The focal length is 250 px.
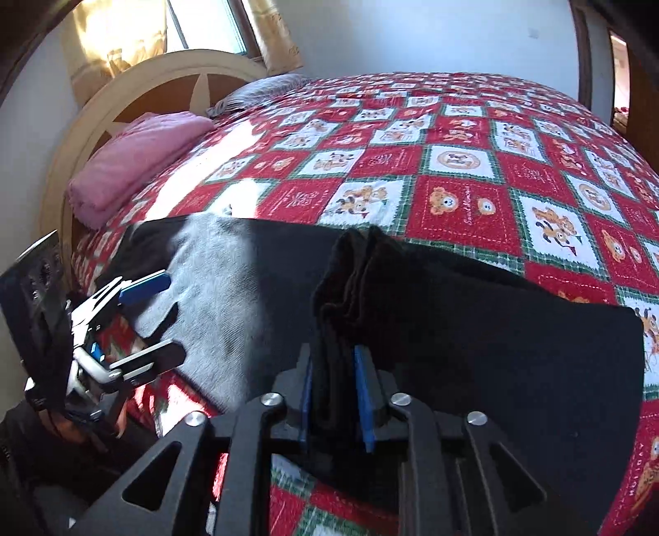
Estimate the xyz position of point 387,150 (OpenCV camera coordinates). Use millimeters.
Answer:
(75, -181, 305)

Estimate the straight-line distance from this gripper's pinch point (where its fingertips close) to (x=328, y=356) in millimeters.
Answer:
20

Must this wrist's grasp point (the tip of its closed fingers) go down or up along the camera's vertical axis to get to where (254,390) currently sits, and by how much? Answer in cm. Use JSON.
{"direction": "down", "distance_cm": 2.9}

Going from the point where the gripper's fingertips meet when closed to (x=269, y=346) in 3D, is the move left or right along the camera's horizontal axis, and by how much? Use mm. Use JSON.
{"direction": "left", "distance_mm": 40}

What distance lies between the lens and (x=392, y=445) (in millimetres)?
60

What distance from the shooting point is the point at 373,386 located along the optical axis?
0.083 meters

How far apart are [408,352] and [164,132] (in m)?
0.941

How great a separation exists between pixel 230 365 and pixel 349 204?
0.581ft

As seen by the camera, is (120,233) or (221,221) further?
(120,233)

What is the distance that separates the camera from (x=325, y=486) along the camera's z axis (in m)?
0.112

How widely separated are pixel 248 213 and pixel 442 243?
0.683 feet

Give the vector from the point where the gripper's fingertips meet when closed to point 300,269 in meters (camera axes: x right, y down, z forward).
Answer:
(-0.023, -0.047, 0.046)

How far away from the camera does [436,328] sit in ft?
0.394

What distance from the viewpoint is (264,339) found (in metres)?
0.158

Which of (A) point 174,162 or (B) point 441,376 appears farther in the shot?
(A) point 174,162

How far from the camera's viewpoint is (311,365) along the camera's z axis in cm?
10.2

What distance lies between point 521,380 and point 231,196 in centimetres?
35.4

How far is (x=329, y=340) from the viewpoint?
0.380 feet

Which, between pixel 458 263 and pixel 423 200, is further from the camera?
pixel 423 200

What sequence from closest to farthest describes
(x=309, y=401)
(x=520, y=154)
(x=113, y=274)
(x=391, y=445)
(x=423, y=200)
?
(x=391, y=445)
(x=309, y=401)
(x=423, y=200)
(x=520, y=154)
(x=113, y=274)

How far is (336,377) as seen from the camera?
10.2 cm

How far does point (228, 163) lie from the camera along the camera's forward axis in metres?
0.415

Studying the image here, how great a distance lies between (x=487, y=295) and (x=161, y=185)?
67.6 cm

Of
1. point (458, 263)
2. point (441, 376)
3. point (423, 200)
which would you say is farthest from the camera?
point (423, 200)

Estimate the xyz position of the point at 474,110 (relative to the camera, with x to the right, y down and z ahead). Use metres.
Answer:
(0.277, -0.337, 0.348)

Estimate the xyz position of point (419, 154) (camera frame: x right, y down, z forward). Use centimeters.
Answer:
(10.8, -15.9, 27.0)

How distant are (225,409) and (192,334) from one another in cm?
7.4
